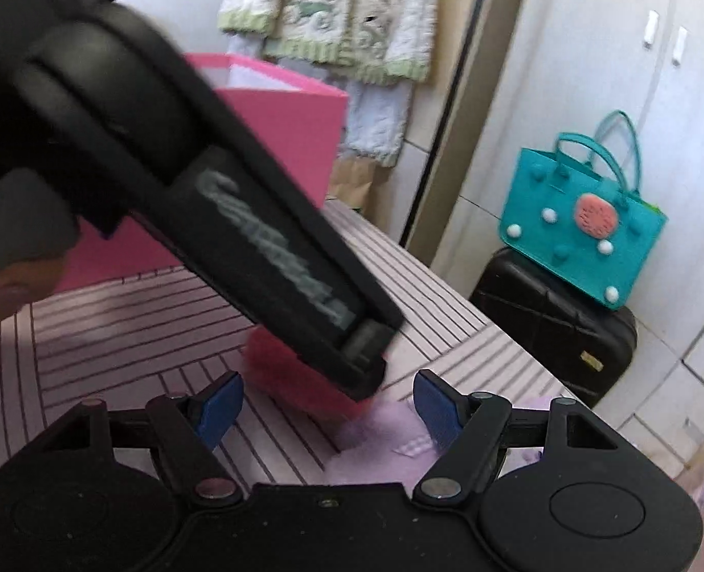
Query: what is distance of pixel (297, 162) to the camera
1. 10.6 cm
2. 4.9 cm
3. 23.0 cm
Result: 3.
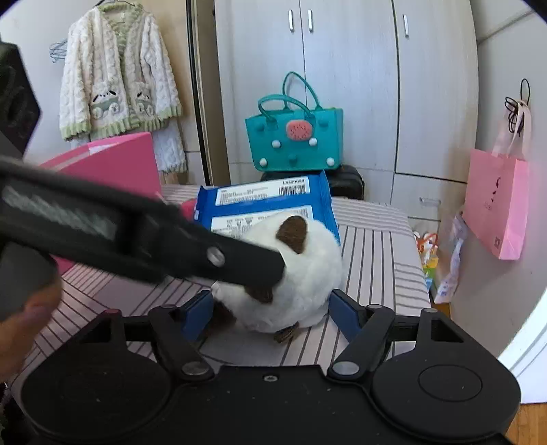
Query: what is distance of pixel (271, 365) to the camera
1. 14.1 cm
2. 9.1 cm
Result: 1.
